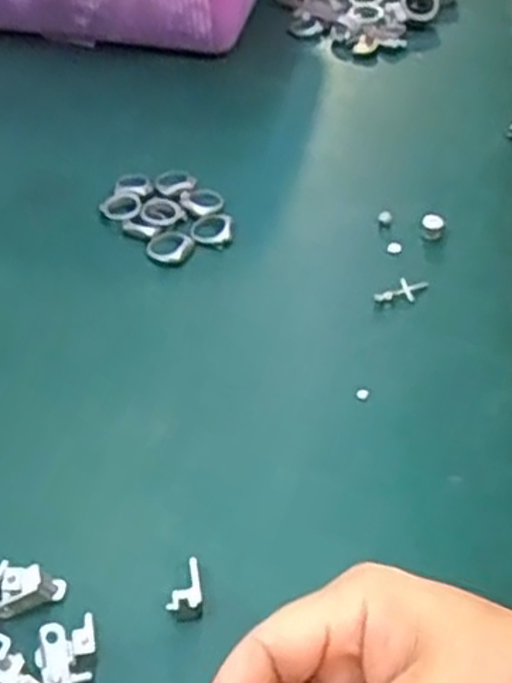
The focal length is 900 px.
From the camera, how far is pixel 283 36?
2.092ft

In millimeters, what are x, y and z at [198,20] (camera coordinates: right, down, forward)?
(-37, -200, 588)

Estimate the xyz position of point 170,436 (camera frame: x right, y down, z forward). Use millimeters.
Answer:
(-38, 42, 396)

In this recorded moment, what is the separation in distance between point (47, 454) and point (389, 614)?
18.4cm

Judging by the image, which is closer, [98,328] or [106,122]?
[98,328]

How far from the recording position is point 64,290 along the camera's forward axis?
458 millimetres

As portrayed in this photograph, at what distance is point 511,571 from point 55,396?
0.690 ft

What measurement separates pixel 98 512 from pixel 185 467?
1.67 inches

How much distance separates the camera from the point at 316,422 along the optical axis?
405 millimetres

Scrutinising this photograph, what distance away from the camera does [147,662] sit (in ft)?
1.059

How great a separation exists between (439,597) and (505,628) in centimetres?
2.0

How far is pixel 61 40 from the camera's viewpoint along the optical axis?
63.7cm

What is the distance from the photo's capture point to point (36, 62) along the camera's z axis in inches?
24.50

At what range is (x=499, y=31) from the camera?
0.623 metres

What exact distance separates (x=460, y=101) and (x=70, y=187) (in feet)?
0.801

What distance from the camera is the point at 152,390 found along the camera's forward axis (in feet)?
1.360

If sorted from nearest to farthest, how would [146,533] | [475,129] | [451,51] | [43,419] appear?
1. [146,533]
2. [43,419]
3. [475,129]
4. [451,51]

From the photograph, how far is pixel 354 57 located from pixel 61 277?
0.890ft

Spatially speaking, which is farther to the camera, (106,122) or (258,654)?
(106,122)

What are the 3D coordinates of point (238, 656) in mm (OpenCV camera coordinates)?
(-5, 92, 257)

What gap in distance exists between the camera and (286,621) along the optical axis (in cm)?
26.3

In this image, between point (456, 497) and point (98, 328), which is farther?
point (98, 328)

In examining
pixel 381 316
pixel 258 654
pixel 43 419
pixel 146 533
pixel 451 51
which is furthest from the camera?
pixel 451 51
